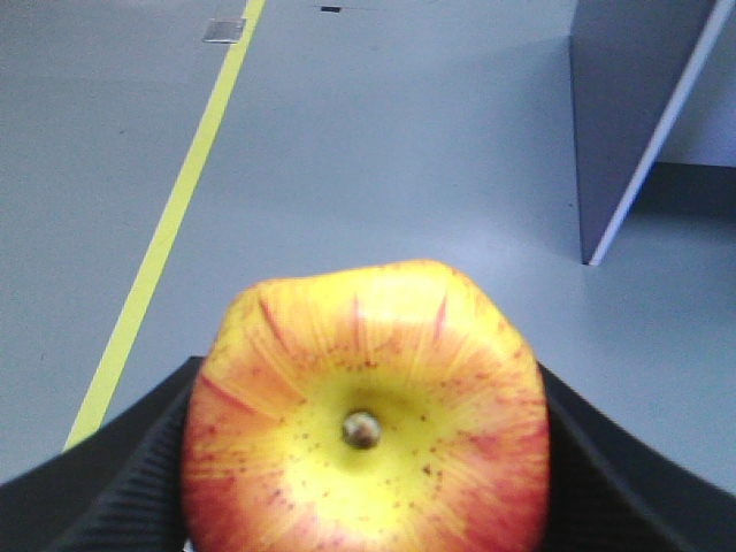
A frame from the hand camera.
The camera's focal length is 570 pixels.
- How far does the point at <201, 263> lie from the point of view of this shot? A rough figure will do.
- about 135 centimeters
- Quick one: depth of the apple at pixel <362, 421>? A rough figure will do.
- about 9 centimeters
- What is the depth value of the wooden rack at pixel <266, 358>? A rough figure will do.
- not in view
